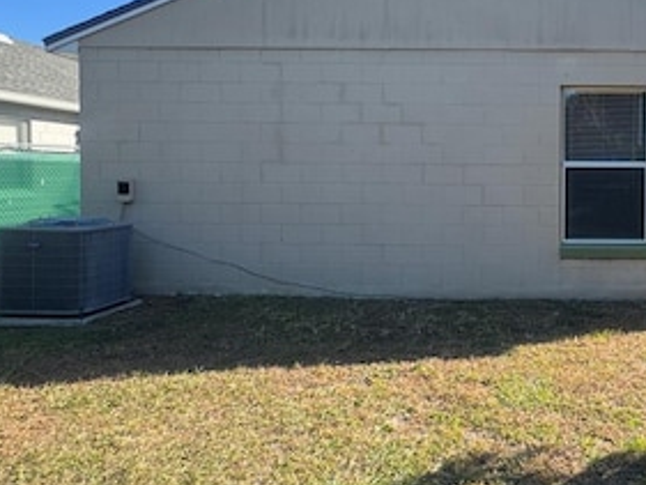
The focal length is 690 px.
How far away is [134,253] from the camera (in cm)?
858

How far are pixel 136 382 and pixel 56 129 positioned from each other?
40.3ft

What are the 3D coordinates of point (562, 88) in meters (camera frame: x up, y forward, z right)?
(1.72, 7.27, 2.66)

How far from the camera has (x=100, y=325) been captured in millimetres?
7392

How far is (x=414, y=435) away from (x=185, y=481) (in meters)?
1.25

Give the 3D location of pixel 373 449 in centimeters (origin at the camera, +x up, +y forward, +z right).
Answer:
(-115, 401, 31)

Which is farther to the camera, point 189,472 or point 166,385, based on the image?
point 166,385

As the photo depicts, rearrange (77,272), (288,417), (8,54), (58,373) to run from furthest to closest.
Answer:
(8,54) > (77,272) > (58,373) > (288,417)

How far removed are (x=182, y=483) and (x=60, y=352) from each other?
10.1ft

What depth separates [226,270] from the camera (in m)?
8.41

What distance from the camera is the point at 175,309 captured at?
7.89 m

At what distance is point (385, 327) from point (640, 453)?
3.37 meters

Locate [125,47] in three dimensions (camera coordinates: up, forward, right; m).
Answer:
(2.23, 8.33, -2.13)

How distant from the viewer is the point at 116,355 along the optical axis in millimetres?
6333

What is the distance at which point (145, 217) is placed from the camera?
8550mm

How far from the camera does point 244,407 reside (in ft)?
15.9

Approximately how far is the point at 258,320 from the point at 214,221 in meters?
1.61

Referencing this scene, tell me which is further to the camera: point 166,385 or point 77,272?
point 77,272

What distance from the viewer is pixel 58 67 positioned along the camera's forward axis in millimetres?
18999

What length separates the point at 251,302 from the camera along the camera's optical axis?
802cm

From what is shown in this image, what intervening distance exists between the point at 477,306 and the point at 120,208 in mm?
4217

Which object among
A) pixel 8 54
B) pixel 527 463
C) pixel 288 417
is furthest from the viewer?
pixel 8 54
